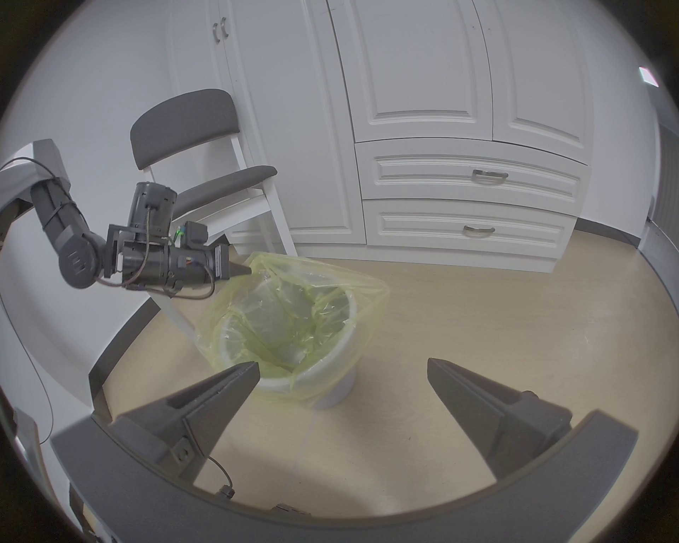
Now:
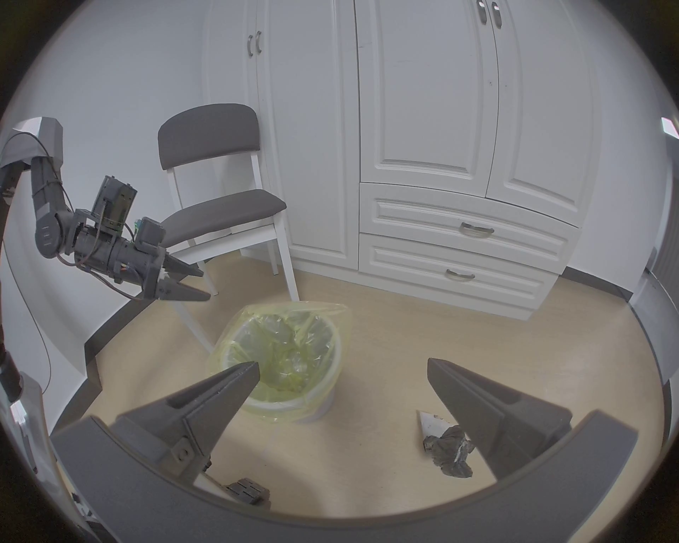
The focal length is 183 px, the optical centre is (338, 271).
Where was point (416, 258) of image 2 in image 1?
[429, 219]
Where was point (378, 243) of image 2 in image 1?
[384, 209]
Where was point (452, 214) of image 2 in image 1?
[461, 162]
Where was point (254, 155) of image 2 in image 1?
[234, 138]
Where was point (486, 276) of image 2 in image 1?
[505, 227]
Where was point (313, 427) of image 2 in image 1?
[348, 428]
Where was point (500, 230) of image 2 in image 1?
[513, 174]
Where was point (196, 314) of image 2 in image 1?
[198, 322]
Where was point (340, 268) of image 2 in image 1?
[345, 246]
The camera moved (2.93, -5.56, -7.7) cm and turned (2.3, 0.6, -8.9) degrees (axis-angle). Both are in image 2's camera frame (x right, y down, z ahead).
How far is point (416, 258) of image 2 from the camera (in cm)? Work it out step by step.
Same point in image 1: (429, 219)
Lens distortion: too large to triangulate
Depth by eye ≈ 64.7 cm
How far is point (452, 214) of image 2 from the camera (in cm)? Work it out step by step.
Same point in image 1: (461, 162)
Lens distortion: too large to triangulate
Depth by eye ≈ 50.5 cm
